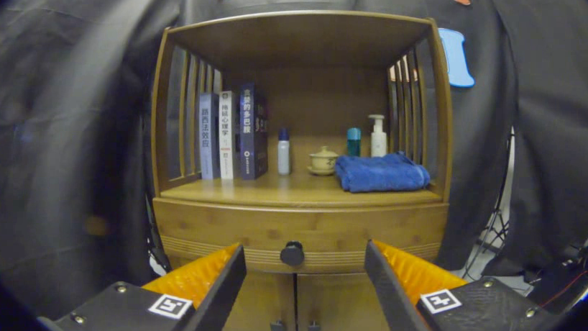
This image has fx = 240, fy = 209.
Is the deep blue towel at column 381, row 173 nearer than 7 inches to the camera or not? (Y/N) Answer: N.
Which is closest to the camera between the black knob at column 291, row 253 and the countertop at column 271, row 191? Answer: black knob
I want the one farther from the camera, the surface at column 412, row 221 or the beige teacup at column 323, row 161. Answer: beige teacup at column 323, row 161
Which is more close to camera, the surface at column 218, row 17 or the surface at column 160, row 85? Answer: surface at column 160, row 85
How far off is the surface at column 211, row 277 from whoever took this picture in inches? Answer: 4.0
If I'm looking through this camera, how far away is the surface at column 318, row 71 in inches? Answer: 27.0
